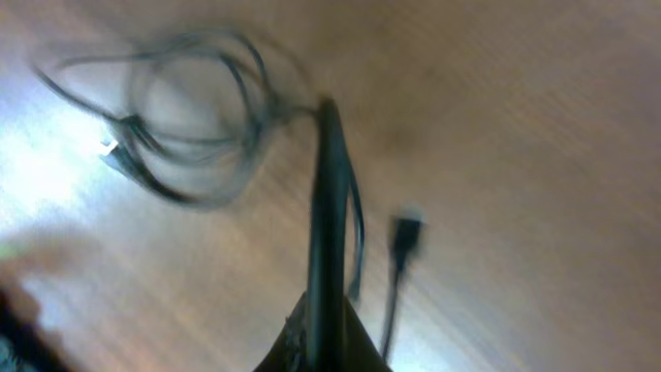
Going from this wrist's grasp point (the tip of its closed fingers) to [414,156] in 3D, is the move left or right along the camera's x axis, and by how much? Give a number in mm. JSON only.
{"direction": "right", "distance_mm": 74}

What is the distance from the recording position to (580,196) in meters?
0.262

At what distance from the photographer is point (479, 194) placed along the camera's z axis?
0.905ft

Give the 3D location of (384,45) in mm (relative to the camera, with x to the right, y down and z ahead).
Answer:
(48, -117, 282)

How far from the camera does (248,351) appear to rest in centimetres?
32.6

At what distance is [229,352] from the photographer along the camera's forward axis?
0.329 meters

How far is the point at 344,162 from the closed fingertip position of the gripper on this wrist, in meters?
0.209

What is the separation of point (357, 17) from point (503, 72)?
0.128 metres

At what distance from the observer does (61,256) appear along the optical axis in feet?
1.177

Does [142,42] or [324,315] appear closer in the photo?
[324,315]

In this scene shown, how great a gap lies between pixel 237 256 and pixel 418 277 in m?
0.168

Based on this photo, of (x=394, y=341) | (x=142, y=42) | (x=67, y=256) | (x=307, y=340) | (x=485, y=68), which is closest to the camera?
(x=307, y=340)

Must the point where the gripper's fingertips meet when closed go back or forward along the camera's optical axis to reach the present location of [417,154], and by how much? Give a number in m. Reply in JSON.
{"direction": "forward", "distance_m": 0.188}

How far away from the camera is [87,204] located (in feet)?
1.141

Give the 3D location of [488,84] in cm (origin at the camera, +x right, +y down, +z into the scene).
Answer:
(12.9, -8.2, 26.9)

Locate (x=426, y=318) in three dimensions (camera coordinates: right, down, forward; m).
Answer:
(0.086, 0.116, 0.291)

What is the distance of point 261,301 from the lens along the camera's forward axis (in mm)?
319

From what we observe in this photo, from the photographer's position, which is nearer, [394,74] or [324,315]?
[324,315]

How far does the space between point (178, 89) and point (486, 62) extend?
27.6 centimetres

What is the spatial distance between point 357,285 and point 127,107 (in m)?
0.282

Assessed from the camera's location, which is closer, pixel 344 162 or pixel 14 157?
pixel 344 162

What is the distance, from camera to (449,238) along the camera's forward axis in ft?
0.928

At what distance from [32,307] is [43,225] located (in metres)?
0.095

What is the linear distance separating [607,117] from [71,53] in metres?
0.490

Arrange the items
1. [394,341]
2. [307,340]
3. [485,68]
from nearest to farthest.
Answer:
[307,340] → [485,68] → [394,341]

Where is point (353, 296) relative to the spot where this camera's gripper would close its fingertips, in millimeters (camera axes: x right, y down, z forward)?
(24, 65, 207)

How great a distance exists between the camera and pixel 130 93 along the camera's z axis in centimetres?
32.9
